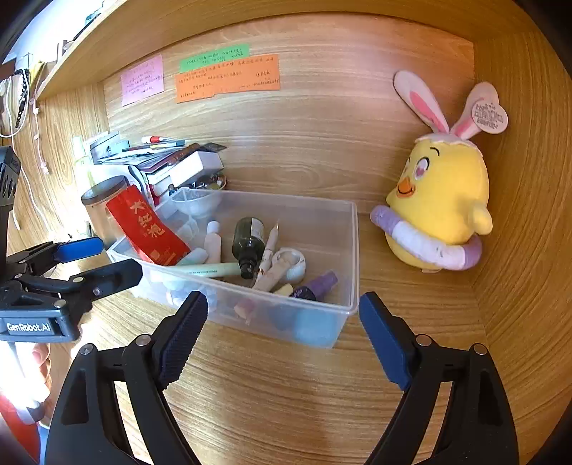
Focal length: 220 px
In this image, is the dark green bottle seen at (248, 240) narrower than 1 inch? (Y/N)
N
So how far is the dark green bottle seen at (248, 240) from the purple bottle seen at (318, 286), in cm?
9.5 centimetres
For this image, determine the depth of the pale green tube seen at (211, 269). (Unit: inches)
9.4 inches
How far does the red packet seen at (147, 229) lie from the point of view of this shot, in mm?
238 millimetres
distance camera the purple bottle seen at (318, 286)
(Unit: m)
0.221 metres
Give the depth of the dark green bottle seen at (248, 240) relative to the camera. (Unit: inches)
10.0 inches
